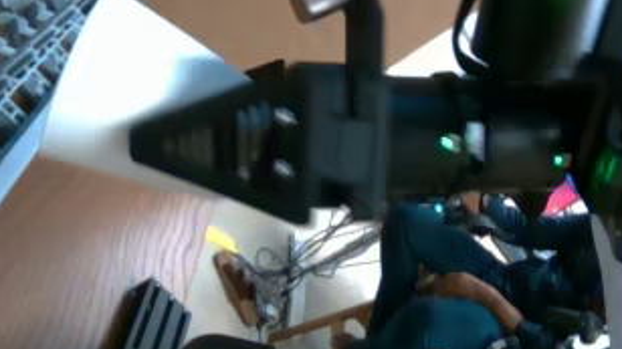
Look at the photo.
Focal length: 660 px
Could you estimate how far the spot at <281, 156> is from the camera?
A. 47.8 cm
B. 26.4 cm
B
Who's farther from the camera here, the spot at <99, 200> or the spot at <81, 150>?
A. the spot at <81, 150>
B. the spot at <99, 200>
B
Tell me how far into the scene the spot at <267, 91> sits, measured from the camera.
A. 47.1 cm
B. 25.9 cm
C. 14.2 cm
B
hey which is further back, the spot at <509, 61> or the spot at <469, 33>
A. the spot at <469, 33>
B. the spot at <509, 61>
A
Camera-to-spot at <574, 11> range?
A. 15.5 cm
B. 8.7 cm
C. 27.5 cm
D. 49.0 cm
C
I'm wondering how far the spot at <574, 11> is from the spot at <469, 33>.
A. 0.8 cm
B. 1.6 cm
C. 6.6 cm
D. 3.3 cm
C
